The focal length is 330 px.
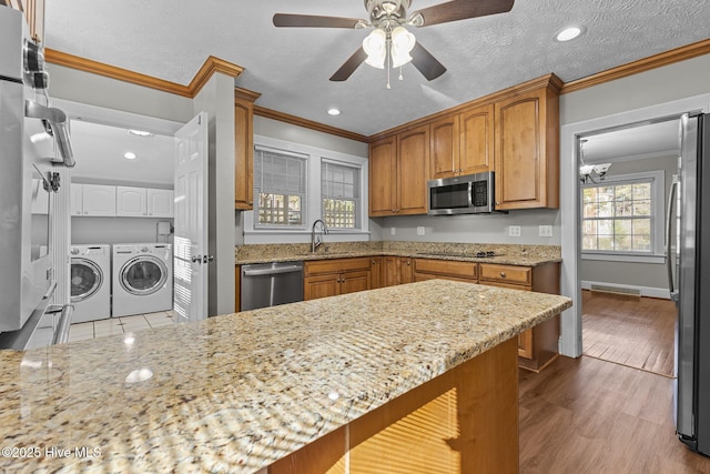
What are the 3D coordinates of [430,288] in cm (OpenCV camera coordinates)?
(29, 20, 127)

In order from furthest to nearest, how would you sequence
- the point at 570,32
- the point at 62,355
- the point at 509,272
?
1. the point at 509,272
2. the point at 570,32
3. the point at 62,355

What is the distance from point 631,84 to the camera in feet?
8.97

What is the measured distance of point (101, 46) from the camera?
2381mm

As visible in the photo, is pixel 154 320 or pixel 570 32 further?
pixel 154 320

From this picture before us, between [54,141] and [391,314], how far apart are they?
4.12 ft

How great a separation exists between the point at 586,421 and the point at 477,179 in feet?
7.27

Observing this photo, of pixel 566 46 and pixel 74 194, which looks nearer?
pixel 566 46

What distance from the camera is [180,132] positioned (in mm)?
2924

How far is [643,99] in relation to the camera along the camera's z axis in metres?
2.68

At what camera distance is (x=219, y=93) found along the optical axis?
2.62m

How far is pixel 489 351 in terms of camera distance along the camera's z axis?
981 millimetres

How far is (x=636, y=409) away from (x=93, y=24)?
170 inches

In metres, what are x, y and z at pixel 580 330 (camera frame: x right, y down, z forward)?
(2.11, 0.87, 3.10)

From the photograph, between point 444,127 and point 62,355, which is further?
point 444,127

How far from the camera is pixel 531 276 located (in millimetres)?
2701

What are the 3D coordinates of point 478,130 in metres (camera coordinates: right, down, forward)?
(1.28, -1.10, 3.43)

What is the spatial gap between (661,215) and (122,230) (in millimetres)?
8943

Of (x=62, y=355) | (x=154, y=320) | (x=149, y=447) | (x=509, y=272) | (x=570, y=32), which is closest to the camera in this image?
(x=149, y=447)

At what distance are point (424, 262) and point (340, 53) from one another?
2.11 m

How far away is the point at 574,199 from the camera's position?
302cm

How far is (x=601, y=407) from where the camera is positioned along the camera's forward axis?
2.17 metres

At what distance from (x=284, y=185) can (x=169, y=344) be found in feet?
11.4
